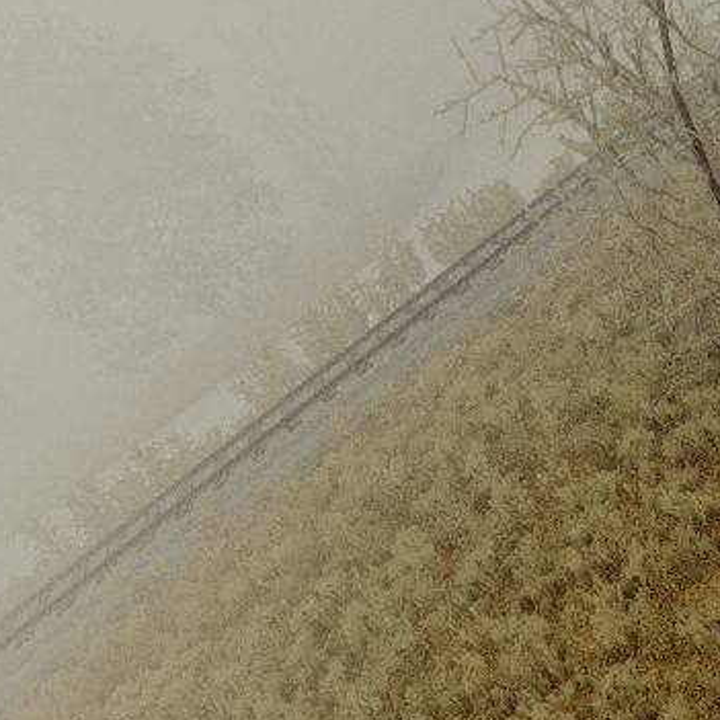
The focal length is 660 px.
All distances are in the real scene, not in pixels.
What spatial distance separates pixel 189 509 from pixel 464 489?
25.2ft

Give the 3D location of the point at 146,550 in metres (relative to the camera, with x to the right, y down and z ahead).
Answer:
(-4.33, 4.01, 14.44)

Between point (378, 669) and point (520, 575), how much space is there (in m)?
1.79

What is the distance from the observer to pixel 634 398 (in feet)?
26.1

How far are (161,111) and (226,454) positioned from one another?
800 inches

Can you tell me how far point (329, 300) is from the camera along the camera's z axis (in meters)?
20.3

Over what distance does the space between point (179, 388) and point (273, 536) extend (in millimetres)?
20800

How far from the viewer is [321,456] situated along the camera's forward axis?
43.7ft

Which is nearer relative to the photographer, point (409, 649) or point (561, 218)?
point (409, 649)

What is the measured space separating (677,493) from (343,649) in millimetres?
4593

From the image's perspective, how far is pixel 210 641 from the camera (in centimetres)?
1036

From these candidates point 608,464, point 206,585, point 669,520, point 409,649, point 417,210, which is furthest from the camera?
point 417,210

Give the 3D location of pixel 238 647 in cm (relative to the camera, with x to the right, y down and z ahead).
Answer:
(-164, 404, 946)

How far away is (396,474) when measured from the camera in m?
10.3

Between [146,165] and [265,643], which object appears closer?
[265,643]

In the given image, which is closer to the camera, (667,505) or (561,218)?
(667,505)

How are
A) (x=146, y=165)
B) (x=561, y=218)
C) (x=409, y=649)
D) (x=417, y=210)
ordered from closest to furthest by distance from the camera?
1. (x=409, y=649)
2. (x=561, y=218)
3. (x=146, y=165)
4. (x=417, y=210)

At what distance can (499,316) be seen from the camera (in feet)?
44.3

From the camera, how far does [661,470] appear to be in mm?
6923

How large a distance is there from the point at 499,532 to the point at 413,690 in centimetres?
194

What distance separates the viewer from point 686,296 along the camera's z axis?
9190mm

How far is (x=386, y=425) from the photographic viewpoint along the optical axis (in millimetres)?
13060

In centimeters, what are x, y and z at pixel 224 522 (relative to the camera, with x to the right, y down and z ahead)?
(-258, 322, 1343)
